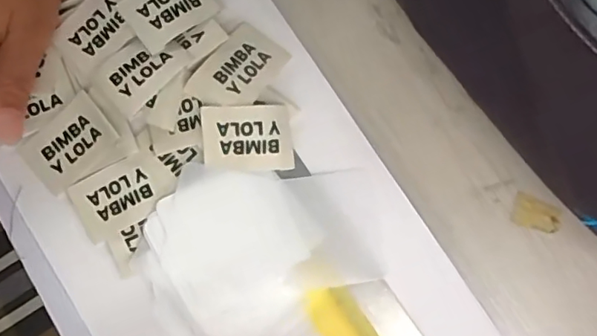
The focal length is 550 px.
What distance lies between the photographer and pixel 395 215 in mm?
303

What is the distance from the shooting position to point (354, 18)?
1.086 feet

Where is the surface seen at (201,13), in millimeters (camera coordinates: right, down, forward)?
(-53, -84, 289)

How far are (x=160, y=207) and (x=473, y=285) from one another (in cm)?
17.2

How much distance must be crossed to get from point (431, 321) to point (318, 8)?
0.614 ft

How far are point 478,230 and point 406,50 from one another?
11.1 cm

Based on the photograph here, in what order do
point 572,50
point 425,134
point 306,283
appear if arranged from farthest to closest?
1. point 425,134
2. point 306,283
3. point 572,50

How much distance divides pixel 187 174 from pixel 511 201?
181 mm

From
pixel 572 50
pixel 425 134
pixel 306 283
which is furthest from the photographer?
pixel 425 134

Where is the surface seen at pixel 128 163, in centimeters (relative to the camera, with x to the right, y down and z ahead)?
(-9.1, -0.2, 28.4)

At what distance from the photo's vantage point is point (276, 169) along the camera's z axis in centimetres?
28.8

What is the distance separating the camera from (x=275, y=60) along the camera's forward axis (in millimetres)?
296

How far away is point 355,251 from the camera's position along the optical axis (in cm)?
29.0

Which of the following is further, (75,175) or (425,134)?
(425,134)

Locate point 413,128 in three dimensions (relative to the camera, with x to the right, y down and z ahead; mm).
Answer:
(66, -24, 327)

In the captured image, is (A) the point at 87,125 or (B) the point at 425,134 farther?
(B) the point at 425,134

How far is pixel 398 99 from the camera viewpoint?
0.329m

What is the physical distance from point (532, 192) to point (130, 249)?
223mm

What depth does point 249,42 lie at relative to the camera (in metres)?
0.296

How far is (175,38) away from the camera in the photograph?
28.3 centimetres

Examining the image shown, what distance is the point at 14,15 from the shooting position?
252 mm

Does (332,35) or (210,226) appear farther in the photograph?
(332,35)

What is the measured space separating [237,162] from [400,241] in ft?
0.316
